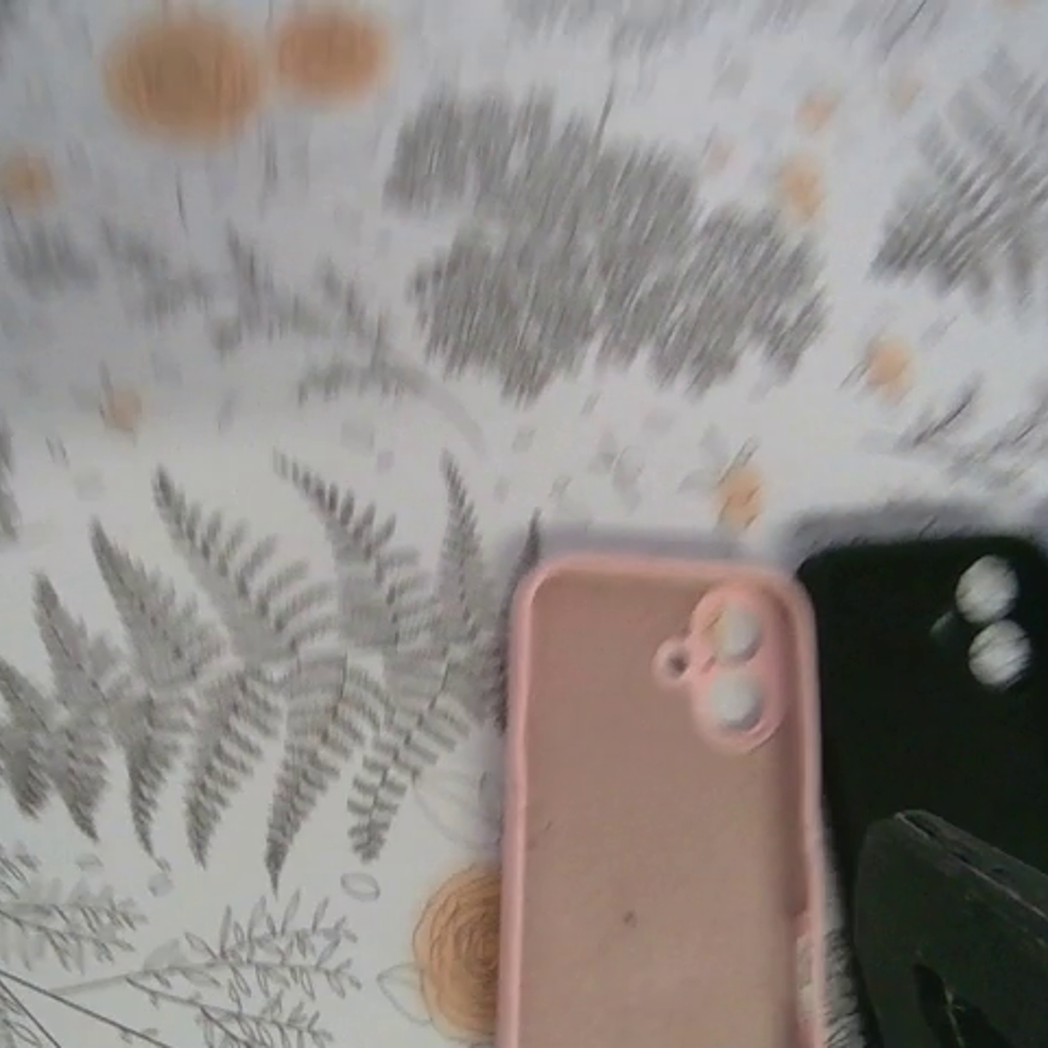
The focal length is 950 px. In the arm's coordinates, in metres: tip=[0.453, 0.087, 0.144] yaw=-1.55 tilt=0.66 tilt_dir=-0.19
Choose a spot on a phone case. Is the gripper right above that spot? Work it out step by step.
Phone case: pixel (662, 950)
Where the gripper would land: (327, 781)
Error right in the picture ≈ 0.082 m
Error up in the picture ≈ -0.042 m
Picture right, in the arm's axes = (cos(yaw), sin(yaw)) = (cos(-1.55), sin(-1.55)) = (0.021, -1.000)
Picture up, in the arm's axes = (-sin(yaw), cos(yaw)) = (1.000, 0.021)
Move = error right × picture right + error up × picture up = 0.082 × (0.021, -1.000) + (-0.042) × (1.000, 0.021) = (-0.040, -0.083) m
New position = tip + move = (0.453, 0.087) + (-0.040, -0.083) = (0.413, 0.004) m
Distance to move = √((-0.040)² + (-0.083)²) = 0.092 m
Lined up (within 0.02 m)? 0.092 ≥ 0.02, so no
